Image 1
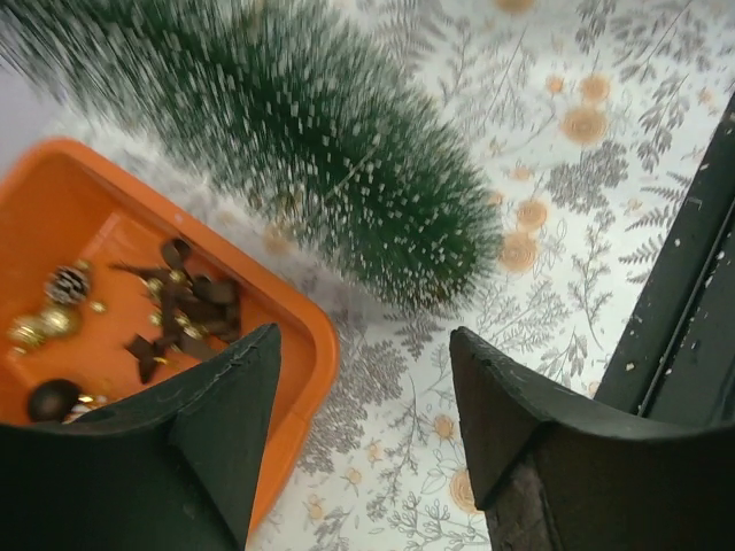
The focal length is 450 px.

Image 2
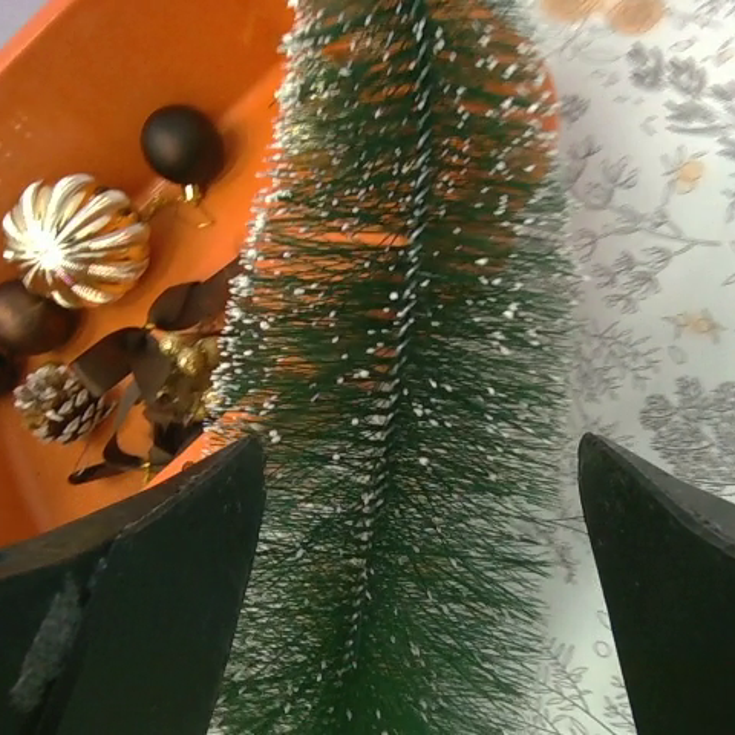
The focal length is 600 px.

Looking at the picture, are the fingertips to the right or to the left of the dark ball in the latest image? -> Right
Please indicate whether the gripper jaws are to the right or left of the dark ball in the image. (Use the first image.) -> Right
